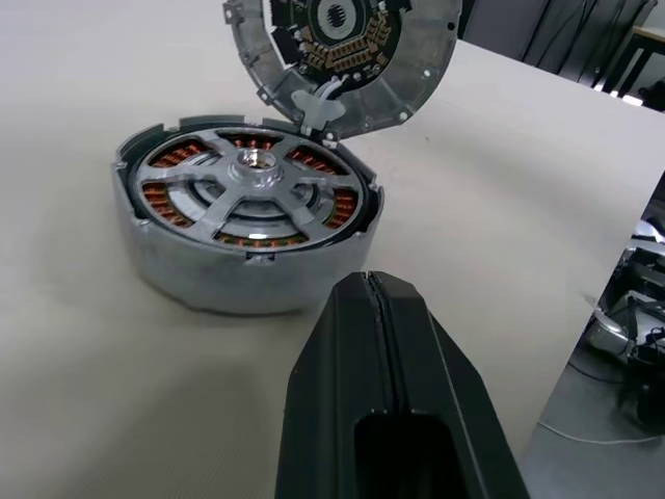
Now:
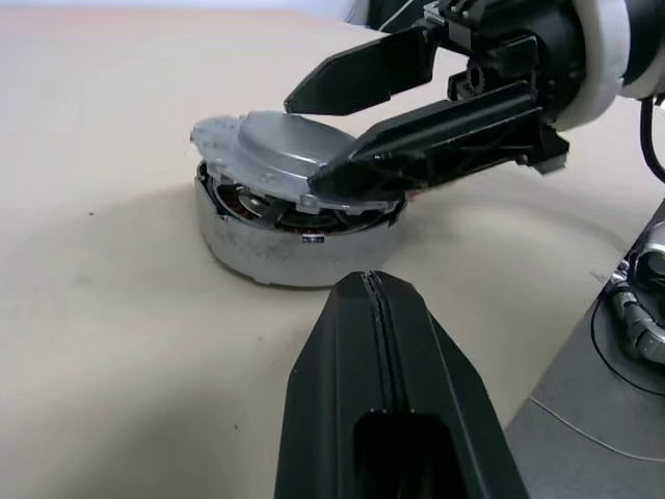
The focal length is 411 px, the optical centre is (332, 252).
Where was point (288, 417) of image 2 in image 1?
on the gripper
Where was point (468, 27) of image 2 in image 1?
out of view
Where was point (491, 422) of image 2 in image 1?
on the gripper
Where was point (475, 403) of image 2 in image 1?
on the gripper
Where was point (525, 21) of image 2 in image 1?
out of view
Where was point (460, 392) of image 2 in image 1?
on the gripper
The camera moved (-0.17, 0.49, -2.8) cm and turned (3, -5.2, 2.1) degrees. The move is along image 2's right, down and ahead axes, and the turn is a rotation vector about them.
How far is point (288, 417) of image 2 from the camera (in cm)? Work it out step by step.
In image 1: it moves with the camera, so can't triangulate
Estimated depth: about 6.2 cm
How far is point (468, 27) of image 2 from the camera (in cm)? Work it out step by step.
In image 1: out of view, so can't triangulate
Estimated depth: about 14.0 cm
